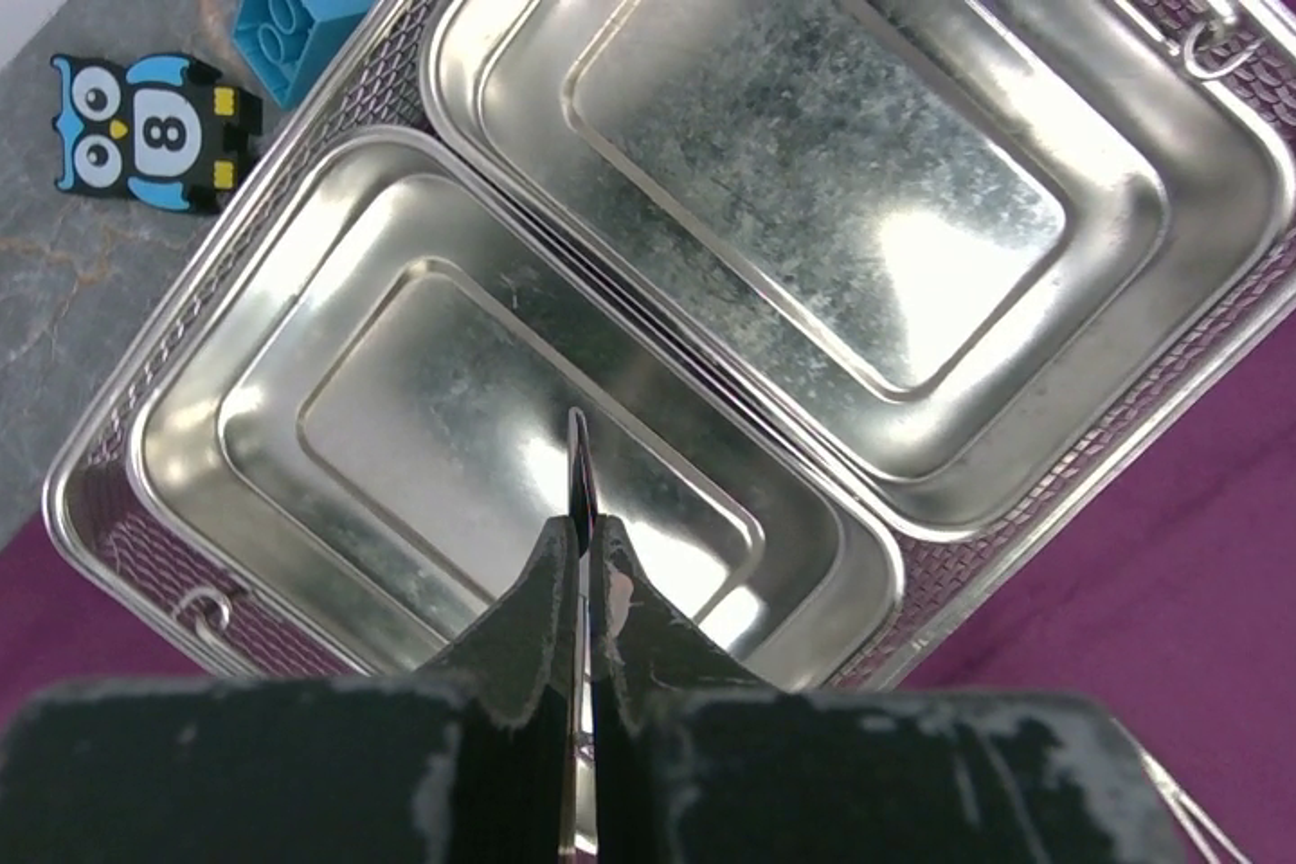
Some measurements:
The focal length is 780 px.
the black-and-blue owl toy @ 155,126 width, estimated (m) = 0.069
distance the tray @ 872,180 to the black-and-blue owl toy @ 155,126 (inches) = 10.0
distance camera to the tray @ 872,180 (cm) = 27.1
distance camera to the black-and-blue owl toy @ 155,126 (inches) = 10.8
